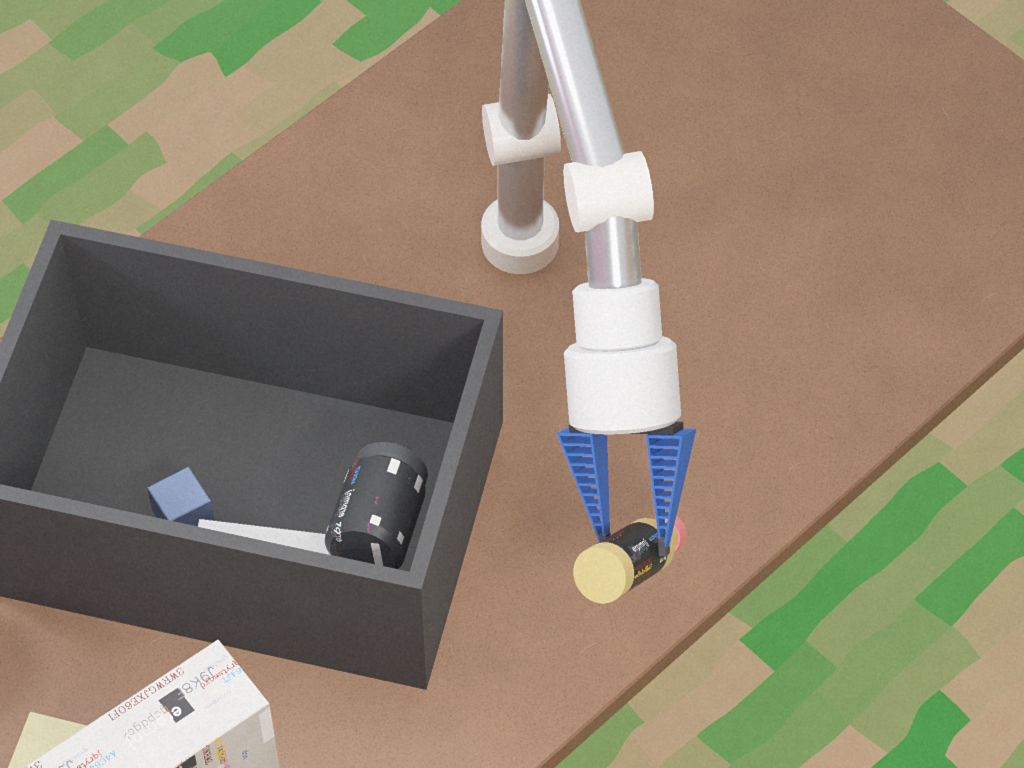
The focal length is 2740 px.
what is distance of the spot at (x=608, y=257) to the camera
[centimetres] Roughly is fine. Tell me briefly.
Answer:
Roughly 202 cm from the viewpoint.
What's the camera depth reading for the bottle at (x=624, y=560) in centimetres? Roughly is fine. Tell me briefly.
Answer:
202 cm, roughly.
Find the distance between the jar at (x=378, y=506) and the camera. [centimetres] Roughly is fine. Tell me briefly.
Answer:
That's 215 cm.
Is the block at (x=180, y=499) nearer the camera than the spot at (x=179, y=761), or is it the reverse? Tell me briefly.
Answer:
The spot at (x=179, y=761) is nearer.
How much more distant than the spot at (x=403, y=637) is the spot at (x=971, y=174) in centimetres? Roughly is fine. Tell me briefly.
Answer:
Roughly 35 cm.
